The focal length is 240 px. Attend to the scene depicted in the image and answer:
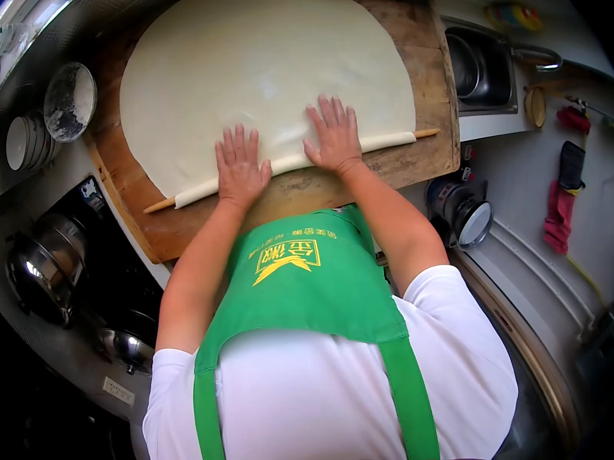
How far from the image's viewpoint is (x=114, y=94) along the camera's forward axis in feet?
1.07

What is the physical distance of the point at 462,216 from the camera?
3.687 ft

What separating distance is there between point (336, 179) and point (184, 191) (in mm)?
362

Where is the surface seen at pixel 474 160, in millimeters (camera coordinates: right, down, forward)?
(1016, -411, 1114)

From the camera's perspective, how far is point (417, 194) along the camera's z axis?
1.62 metres

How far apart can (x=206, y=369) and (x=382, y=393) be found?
6.75 inches

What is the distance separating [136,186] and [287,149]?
377 mm

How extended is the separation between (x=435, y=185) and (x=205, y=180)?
145.5 centimetres

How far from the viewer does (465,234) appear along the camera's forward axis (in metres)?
1.13

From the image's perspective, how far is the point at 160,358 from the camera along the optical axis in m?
0.24

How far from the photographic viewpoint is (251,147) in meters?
0.45

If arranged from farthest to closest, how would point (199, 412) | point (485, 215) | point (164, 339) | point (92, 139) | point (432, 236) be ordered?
point (485, 215)
point (92, 139)
point (432, 236)
point (164, 339)
point (199, 412)

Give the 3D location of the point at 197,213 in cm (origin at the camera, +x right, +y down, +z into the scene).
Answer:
(-27.6, -4.2, 55.1)

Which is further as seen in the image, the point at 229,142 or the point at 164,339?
the point at 229,142

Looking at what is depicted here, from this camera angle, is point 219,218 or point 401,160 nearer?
point 219,218

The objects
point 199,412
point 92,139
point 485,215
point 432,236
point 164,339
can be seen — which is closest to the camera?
point 199,412

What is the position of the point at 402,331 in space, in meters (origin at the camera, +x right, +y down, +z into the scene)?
(0.092, 0.095, 0.195)

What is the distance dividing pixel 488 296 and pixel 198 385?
5.305ft

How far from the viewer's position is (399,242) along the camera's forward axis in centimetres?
35.0

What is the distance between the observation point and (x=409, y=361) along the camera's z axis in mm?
169

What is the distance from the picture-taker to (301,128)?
1.559ft

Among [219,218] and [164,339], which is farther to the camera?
[219,218]

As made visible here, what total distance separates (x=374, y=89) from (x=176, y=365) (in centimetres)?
61.9
